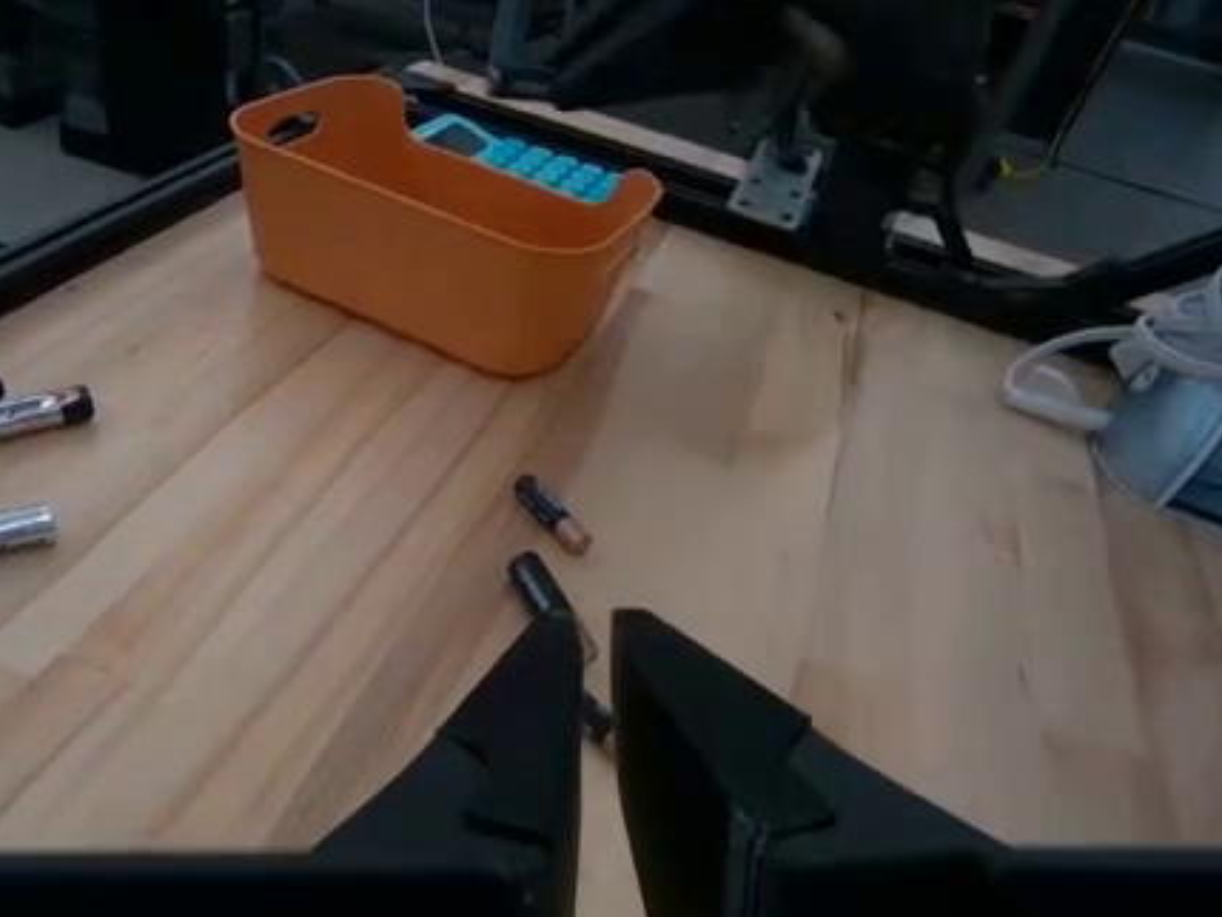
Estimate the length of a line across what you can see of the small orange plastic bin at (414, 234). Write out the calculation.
Physical size ≈ 19.5 cm
Edges: (240, 155), (612, 289)
Apparent size = √((612 - 240)² + (289 - 155)²) = 395 px
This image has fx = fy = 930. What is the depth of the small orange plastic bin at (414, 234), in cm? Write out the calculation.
Distance = focal length · physical size / apparent size = 930 · 19.5 / 395 = 45.9 cm
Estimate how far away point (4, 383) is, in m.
0.381
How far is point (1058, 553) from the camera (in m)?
0.436
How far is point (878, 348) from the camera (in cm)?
56.6
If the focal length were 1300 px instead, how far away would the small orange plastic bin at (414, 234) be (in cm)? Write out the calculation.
Distance = focal length · physical size / apparent size = 1300 · 19.5 / 395 = 64.2 cm
